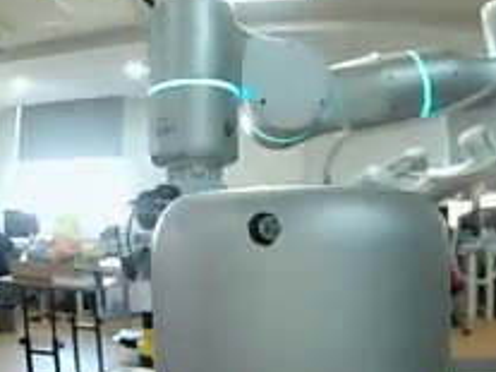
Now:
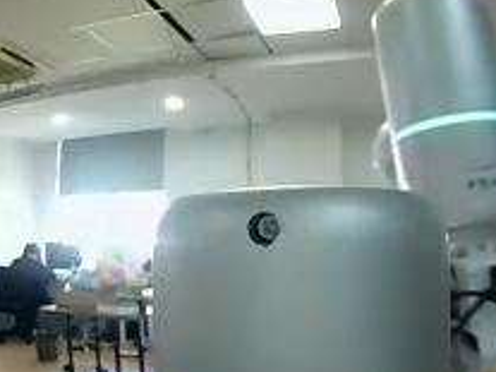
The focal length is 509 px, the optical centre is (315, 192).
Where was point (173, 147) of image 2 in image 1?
[132, 115]
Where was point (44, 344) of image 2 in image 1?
[1, 315]
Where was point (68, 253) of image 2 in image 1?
[26, 221]
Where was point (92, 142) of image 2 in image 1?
[51, 108]
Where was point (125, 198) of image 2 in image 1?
[83, 165]
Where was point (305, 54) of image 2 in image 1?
[270, 22]
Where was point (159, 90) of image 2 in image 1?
[120, 56]
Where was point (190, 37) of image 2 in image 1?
[153, 2]
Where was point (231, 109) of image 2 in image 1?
hidden
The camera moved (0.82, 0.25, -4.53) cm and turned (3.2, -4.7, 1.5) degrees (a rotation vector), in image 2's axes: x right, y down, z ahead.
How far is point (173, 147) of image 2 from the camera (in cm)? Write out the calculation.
Match in image 1: (132, 115)
Lens distortion: too large to triangulate
Depth ≈ 527.6 cm
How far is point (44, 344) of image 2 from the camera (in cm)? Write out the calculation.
Match in image 1: (1, 315)
Lens distortion: too large to triangulate
Depth ≈ 405.1 cm
